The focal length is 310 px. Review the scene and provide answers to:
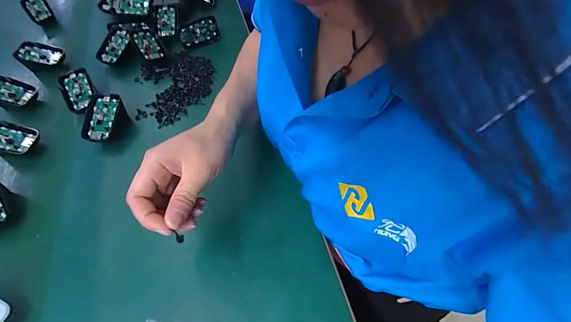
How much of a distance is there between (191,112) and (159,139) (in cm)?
6.0

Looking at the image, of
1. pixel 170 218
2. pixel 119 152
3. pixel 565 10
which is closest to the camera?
pixel 565 10

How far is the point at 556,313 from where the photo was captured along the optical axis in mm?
148

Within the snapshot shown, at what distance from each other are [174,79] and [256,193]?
0.251 m

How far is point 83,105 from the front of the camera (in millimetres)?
443

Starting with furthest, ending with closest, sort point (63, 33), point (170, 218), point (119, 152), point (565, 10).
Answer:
point (63, 33), point (119, 152), point (170, 218), point (565, 10)

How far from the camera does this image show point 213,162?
0.892 ft

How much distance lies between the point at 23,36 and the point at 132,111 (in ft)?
2.241

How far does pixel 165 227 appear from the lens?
0.252 m

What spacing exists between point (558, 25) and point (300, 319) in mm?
277

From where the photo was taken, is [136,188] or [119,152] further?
[119,152]

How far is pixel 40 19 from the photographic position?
0.600 meters

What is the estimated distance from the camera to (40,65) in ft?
1.805

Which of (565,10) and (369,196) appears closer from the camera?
(565,10)

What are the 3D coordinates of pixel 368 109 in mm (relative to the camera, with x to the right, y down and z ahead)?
(42, -26, 155)

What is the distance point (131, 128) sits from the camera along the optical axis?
0.439m

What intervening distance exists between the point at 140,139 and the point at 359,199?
1.136ft

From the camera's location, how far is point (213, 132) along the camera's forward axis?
0.935 ft

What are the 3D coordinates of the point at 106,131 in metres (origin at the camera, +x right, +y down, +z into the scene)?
(-0.243, -0.040, 0.412)

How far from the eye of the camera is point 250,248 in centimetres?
33.9

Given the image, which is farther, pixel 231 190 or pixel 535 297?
pixel 231 190

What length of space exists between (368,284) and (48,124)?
1.629 feet

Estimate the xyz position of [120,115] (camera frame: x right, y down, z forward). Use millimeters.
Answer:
(-232, -64, 426)
